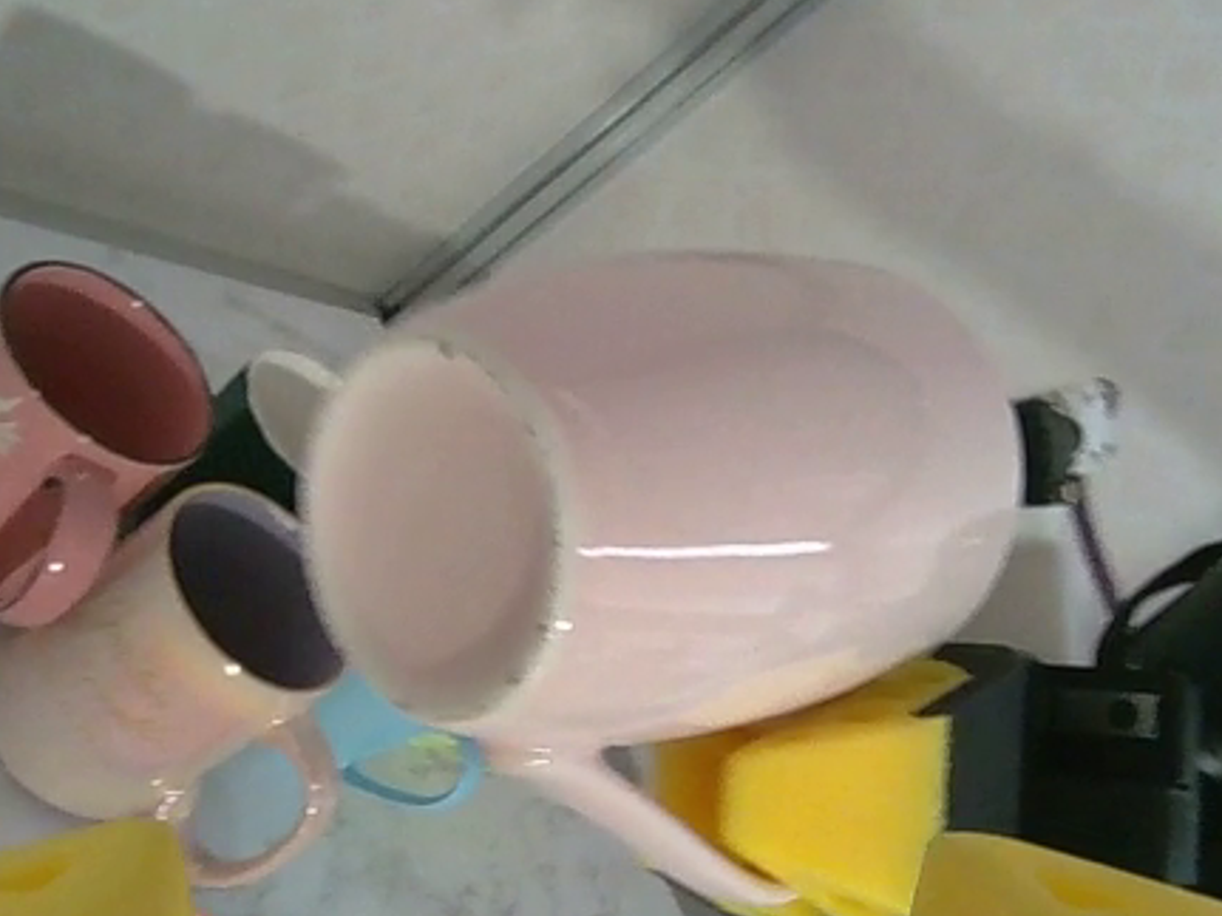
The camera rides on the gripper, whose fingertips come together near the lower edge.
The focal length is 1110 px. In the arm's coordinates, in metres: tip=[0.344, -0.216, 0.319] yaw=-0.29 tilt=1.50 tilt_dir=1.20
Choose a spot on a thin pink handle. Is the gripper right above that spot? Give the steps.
Thin pink handle: pixel (625, 820)
Going straight down, the gripper lands: below the picture
Error right in the picture ≈ 0.053 m
Error up in the picture ≈ 0.060 m
Picture right, in the arm's axes = (cos(yaw), sin(yaw)) = (cos(-0.29), sin(-0.29)) = (0.958, -0.286)
Picture up, in the arm's axes = (-sin(yaw), cos(yaw)) = (0.286, 0.958)
Move = error right · picture right + error up · picture up = 0.053 · (0.958, -0.286) + 0.060 · (0.286, 0.958) = (0.068, 0.042) m
New position = tip + move = (0.344, -0.216) + (0.068, 0.042) = (0.412, -0.174) m
Distance to move = √(0.068² + 0.042²) = 0.080 m
Lined up (within 0.02 m)? 0.080 ≥ 0.02, so no
